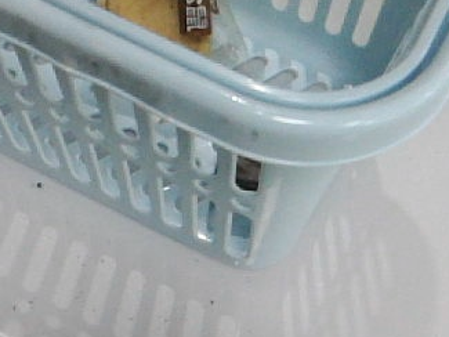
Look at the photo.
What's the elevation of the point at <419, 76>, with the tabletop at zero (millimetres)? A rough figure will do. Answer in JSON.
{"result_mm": 187}
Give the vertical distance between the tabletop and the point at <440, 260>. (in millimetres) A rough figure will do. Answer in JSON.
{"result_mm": 0}
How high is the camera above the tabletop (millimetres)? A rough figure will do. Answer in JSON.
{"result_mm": 356}
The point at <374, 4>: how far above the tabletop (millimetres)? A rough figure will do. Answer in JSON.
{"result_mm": 59}
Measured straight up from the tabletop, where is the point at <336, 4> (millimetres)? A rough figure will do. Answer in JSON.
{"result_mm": 46}
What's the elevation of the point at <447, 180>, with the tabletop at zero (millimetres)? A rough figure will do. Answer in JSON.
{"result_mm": 0}
